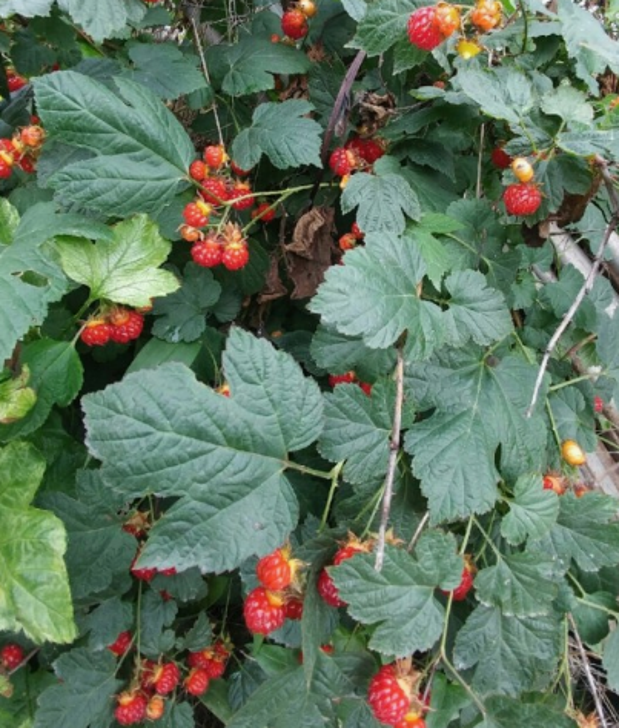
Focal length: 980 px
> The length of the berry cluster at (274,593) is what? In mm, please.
Approximately 29 millimetres.
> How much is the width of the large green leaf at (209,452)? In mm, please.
Approximately 77 millimetres.
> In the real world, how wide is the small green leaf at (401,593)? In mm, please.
Approximately 37 millimetres.
